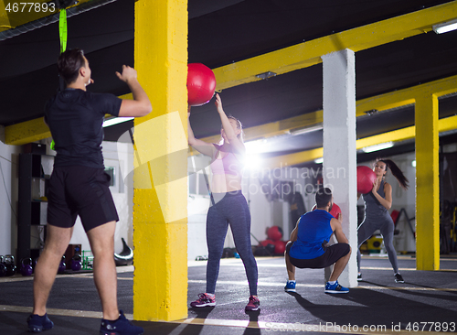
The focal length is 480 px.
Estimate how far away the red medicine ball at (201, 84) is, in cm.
339.6
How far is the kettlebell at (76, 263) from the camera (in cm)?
837.5
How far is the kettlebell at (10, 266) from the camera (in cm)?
790.6
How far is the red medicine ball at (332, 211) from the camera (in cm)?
491.6
